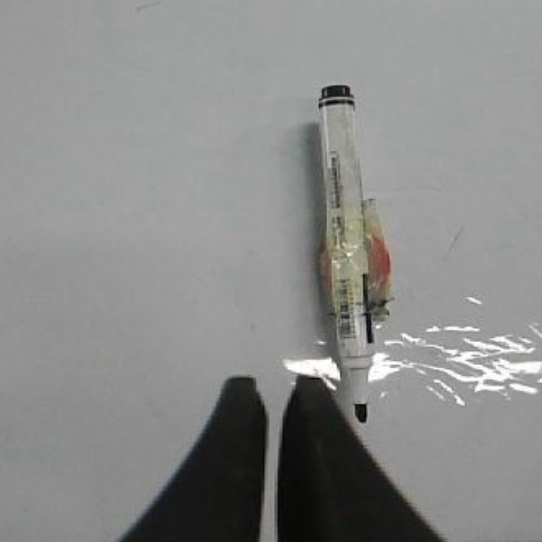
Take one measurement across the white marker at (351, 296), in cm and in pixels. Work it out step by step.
Real size ~ 13.7 cm
Endpoints: (331, 85), (363, 421)
Apparent size = sqrt((363 - 331)**2 + (421 - 85)**2) = 338 px
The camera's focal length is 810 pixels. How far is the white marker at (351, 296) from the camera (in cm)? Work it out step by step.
Distance from the camera = focal length * real size / apparent size = 810 * 13.7 / 338 = 32.8 cm
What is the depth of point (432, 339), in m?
0.347
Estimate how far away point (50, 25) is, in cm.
36.1
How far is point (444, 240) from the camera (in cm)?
35.3
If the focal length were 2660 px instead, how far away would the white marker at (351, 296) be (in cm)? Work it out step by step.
Distance from the camera = focal length * real size / apparent size = 2660 * 13.7 / 338 = 107.8 cm
